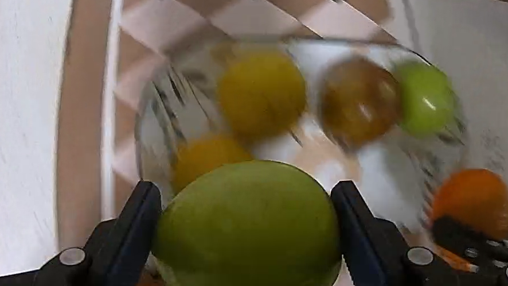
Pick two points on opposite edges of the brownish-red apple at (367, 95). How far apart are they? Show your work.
Actual span ≈ 6.6 cm
Edges: (318, 119), (398, 81)
Apparent span = √((398 - 318)² + (119 - 81)²) = 89 px
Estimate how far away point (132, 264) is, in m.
0.08
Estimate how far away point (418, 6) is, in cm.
34.2
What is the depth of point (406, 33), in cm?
33.0
